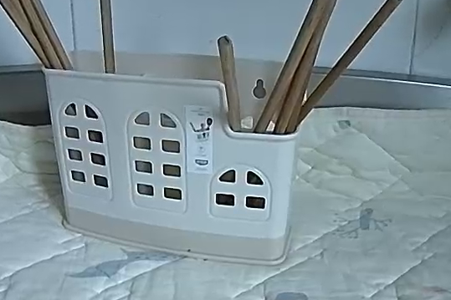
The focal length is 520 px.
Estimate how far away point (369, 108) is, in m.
0.46
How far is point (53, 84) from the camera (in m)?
0.37
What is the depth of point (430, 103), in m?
0.45
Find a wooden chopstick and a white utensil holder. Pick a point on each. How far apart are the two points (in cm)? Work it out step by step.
Wooden chopstick: at (395, 1), depth ≈ 26.6 cm
White utensil holder: at (148, 182), depth ≈ 38.2 cm
Offset across the image ≈ 18.2 cm
Depth offset = 38.2 − 26.6 = 11.6 cm
Total distance = √(offset across the image² + depth offset²) = √(18.2² + 11.6²) = 21.6 cm
